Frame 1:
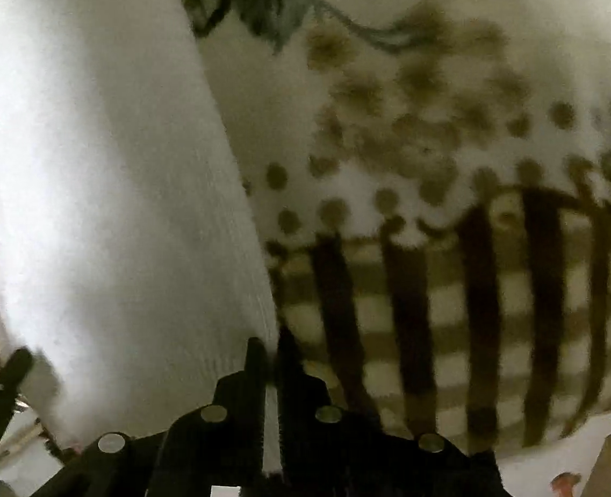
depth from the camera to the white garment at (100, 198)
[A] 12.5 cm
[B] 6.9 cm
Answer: [A] 12.5 cm
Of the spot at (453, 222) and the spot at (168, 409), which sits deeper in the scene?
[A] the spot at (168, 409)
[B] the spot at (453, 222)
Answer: [A] the spot at (168, 409)
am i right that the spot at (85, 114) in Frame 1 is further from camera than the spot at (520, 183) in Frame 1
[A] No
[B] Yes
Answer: [B] Yes
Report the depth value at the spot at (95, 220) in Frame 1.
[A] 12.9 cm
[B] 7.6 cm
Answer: [A] 12.9 cm
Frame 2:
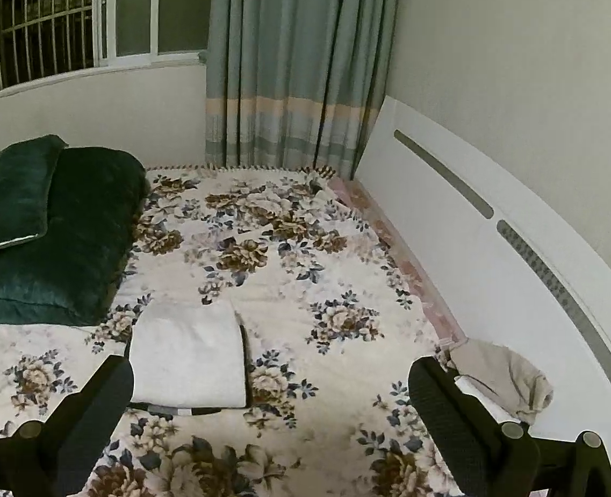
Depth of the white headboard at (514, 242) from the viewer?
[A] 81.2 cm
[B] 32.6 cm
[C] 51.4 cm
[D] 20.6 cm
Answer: [A] 81.2 cm
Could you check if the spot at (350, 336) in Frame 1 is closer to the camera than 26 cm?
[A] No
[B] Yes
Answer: [B] Yes
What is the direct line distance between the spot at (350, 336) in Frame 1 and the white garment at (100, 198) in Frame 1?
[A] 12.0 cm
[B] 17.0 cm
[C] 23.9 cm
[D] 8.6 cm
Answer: [A] 12.0 cm
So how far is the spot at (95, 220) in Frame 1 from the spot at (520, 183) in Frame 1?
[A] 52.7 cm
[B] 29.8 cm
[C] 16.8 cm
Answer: [C] 16.8 cm
